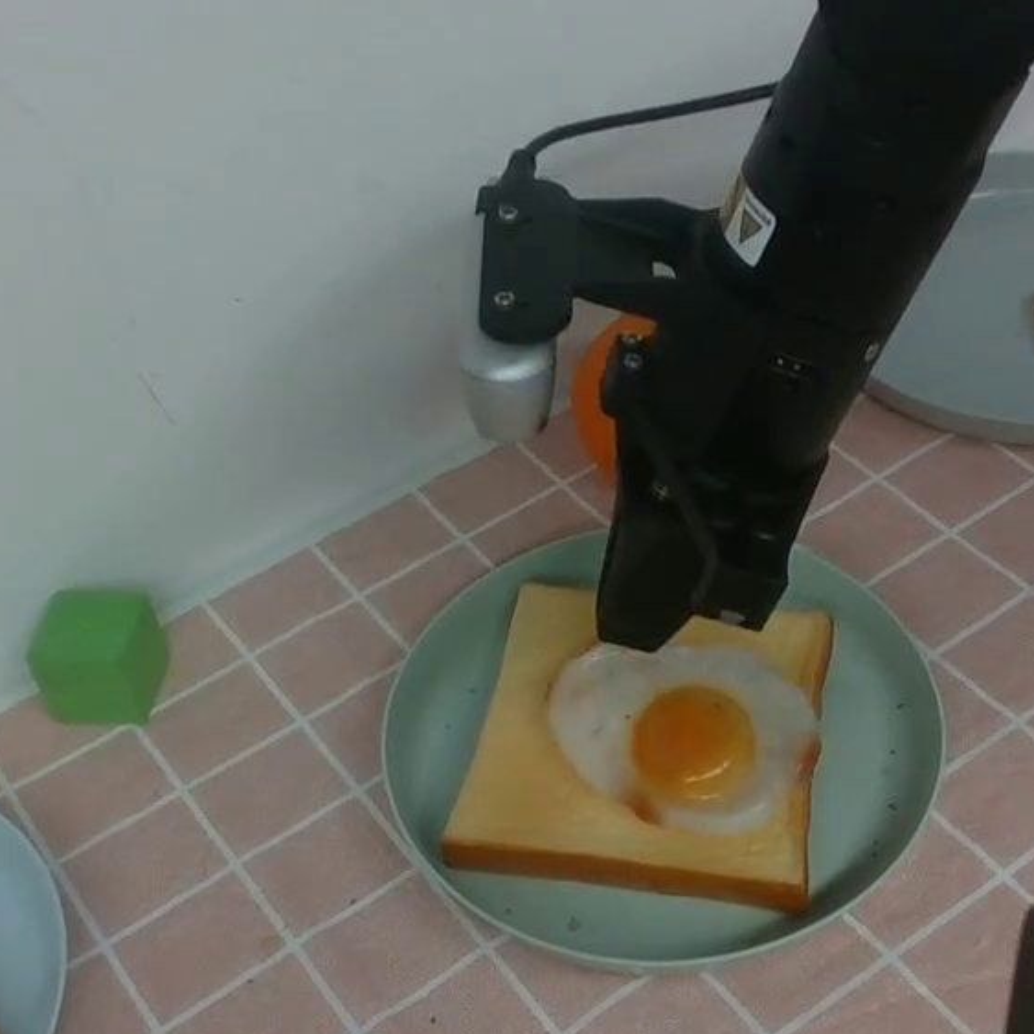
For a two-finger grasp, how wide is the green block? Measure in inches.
2.0 inches
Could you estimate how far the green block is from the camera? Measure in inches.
23.2 inches
